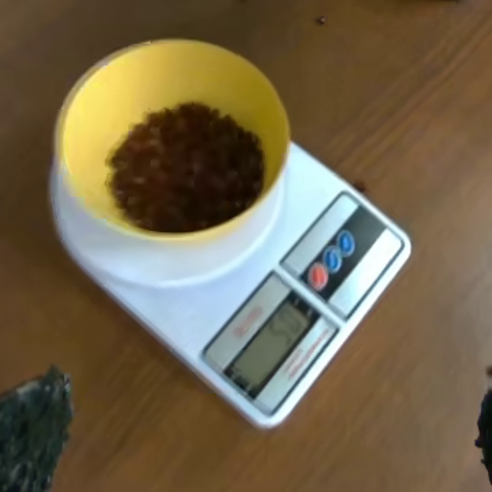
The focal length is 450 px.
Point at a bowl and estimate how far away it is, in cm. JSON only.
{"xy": [159, 74], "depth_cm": 26.5}
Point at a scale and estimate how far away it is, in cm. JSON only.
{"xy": [252, 301], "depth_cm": 27.1}
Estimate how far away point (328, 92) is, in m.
0.35
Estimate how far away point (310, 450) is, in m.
0.27
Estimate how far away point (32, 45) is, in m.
0.35
